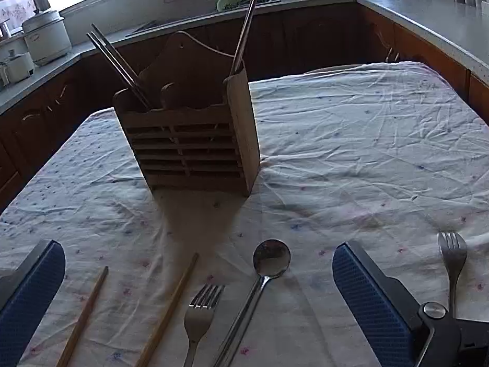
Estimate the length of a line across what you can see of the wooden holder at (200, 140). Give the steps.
Real size: about 19.2 cm
Edge pixels: (170, 37), (198, 189)
Size in pixels = sqrt((198 - 170)^2 + (189 - 37)^2) = 155 px
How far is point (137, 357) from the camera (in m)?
0.227
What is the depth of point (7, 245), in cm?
40.3
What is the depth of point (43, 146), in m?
1.366
